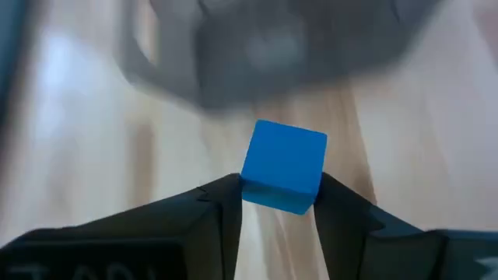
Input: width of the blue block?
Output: 30mm.
